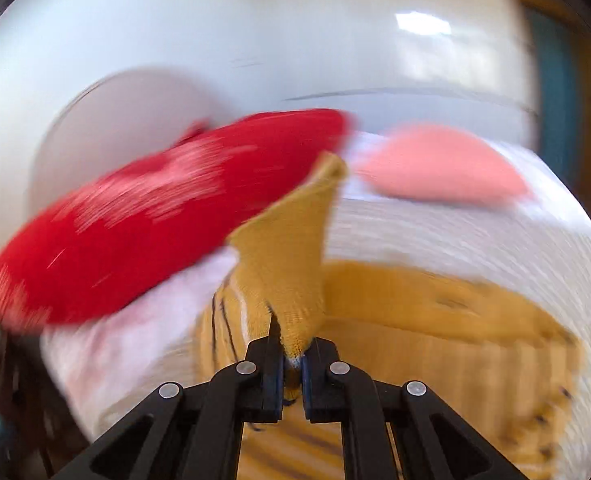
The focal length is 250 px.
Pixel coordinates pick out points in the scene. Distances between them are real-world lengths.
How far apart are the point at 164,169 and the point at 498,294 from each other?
1.815 feet

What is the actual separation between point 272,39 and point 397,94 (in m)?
0.987

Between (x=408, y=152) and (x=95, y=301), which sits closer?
(x=95, y=301)

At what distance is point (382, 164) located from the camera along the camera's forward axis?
516 millimetres

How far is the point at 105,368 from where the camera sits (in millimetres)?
267

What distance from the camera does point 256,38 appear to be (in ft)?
4.208

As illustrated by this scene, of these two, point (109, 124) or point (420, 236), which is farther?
point (109, 124)

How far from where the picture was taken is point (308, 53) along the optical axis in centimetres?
153.8

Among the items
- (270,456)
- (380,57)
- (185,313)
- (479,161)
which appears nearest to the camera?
(270,456)

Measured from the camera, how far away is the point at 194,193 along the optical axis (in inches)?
16.00

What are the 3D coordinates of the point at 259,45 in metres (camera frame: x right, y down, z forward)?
(-0.227, -1.341, 1.326)

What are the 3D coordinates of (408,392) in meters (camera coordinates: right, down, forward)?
(0.037, 0.048, 0.063)

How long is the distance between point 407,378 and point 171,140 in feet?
4.277

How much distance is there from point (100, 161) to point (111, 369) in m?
0.937

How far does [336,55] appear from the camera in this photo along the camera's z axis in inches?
58.40

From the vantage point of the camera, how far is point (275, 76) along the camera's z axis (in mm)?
1547

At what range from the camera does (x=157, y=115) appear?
962 mm

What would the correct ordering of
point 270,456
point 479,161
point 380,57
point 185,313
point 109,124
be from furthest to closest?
point 380,57, point 109,124, point 479,161, point 185,313, point 270,456

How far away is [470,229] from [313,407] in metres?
0.465

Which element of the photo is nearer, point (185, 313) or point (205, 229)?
point (185, 313)

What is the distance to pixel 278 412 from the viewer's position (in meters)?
0.063

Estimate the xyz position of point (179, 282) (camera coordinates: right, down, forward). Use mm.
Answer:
(-210, 75, 416)

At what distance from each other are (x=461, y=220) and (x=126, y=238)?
61.7 centimetres
